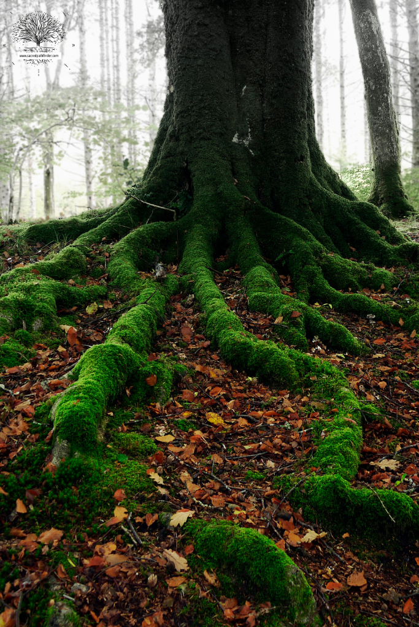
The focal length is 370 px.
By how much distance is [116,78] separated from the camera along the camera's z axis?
29094mm

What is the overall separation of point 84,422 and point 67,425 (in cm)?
10

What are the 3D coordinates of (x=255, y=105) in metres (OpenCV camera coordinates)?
(0.78, -3.53, 6.22)

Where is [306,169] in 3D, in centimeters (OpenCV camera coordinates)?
(168, -250, 638)

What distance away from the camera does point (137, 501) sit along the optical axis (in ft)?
7.61

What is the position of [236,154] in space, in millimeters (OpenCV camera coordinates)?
(451, -2660, 6156)

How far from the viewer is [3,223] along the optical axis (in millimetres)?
8820

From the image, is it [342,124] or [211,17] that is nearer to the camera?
[211,17]

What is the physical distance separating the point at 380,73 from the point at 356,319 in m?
8.71

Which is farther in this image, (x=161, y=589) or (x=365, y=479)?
(x=365, y=479)

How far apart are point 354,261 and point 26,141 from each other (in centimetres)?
1479

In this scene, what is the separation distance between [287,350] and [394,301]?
223 centimetres

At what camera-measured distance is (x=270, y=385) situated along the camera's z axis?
3.61 metres

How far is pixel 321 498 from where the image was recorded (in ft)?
8.17

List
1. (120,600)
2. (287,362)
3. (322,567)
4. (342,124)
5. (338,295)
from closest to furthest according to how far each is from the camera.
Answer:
(120,600) → (322,567) → (287,362) → (338,295) → (342,124)

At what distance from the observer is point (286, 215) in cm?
614

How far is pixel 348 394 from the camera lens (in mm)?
3363

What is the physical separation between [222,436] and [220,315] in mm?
1477

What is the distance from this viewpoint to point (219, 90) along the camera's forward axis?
20.0ft

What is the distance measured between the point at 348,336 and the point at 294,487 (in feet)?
7.20

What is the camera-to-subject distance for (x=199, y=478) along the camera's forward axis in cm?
261

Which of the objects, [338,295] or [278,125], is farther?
[278,125]

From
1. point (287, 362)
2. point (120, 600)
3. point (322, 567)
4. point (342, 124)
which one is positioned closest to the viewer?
point (120, 600)
